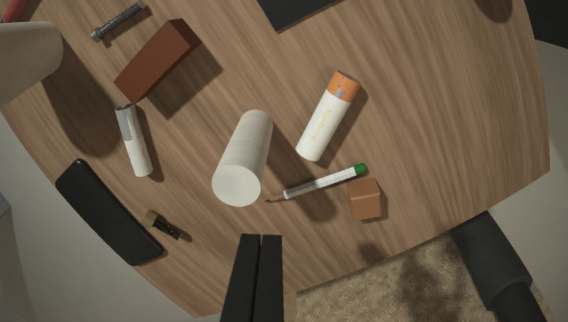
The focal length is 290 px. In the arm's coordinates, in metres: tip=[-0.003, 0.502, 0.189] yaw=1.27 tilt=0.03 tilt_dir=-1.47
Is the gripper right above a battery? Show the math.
Battery: pixel (327, 115)
Spot straight below the gripper: (279, 130)
Offset right in the image ≈ 0.036 m
Offset up in the image ≈ 0.023 m
Image right, in the arm's axes = (cos(yaw), sin(yaw)) = (cos(1.27), sin(1.27)) = (0.296, 0.955)
Image up, in the arm's axes = (-sin(yaw), cos(yaw)) = (-0.955, 0.296)
Move = offset right × image right + offset up × image up = 0.036 × (0.296, 0.955) + 0.023 × (-0.955, 0.296) = (-0.011, 0.041) m
Target = tip + move = (-0.003, 0.502) + (-0.011, 0.041) = (-0.014, 0.543) m
Distance to move = √((-0.011)² + 0.041²) = 0.042 m
Lined up (within 0.02 m)? 0.042 ≥ 0.02, so no
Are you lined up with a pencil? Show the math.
Pencil: pixel (320, 182)
Spot straight below the gripper: (279, 130)
Offset right in the image ≈ 0.037 m
Offset up in the image ≈ -0.044 m
Image right, in the arm's axes = (cos(yaw), sin(yaw)) = (cos(1.27), sin(1.27)) = (0.296, 0.955)
Image up, in the arm's axes = (-sin(yaw), cos(yaw)) = (-0.955, 0.296)
Move = offset right × image right + offset up × image up = 0.037 × (0.296, 0.955) + (-0.044) × (-0.955, 0.296) = (0.053, 0.022) m
Target = tip + move = (-0.003, 0.502) + (0.053, 0.022) = (0.050, 0.524) m
Distance to move = √(0.053² + 0.022²) = 0.057 m
Lined up (within 0.02 m)? 0.057 ≥ 0.02, so no
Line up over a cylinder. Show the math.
Cylinder: pixel (244, 160)
Spot straight below the gripper: (279, 130)
Offset right in the image ≈ -0.015 m
Offset up in the image ≈ 0.016 m (as if seen from straight overhead; perspective puts the point's pixel below the landing spot)
Image right, in the arm's axes = (cos(yaw), sin(yaw)) = (cos(1.27), sin(1.27)) = (0.296, 0.955)
Image up, in the arm's axes = (-sin(yaw), cos(yaw)) = (-0.955, 0.296)
Move = offset right × image right + offset up × image up = -0.015 × (0.296, 0.955) + 0.016 × (-0.955, 0.296) = (-0.020, -0.010) m
Target = tip + move = (-0.003, 0.502) + (-0.020, -0.010) = (-0.023, 0.492) m
Distance to move = √((-0.020)² + (-0.010)²) = 0.022 m
Lined up before moving (within 0.02 m)? 0.022 ≥ 0.02, so no
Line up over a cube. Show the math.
Cube: pixel (364, 199)
Spot straight below the gripper: (279, 130)
Offset right in the image ≈ 0.072 m
Offset up in the image ≈ -0.048 m
Image right, in the arm's axes = (cos(yaw), sin(yaw)) = (cos(1.27), sin(1.27)) = (0.296, 0.955)
Image up, in the arm's axes = (-sin(yaw), cos(yaw)) = (-0.955, 0.296)
Move = offset right × image right + offset up × image up = 0.072 × (0.296, 0.955) + (-0.048) × (-0.955, 0.296) = (0.067, 0.055) m
Target = tip + move = (-0.003, 0.502) + (0.067, 0.055) = (0.064, 0.557) m
Distance to move = √(0.067² + 0.055²) = 0.087 m
Lined up before moving (within 0.02 m)? 0.087 ≥ 0.02, so no
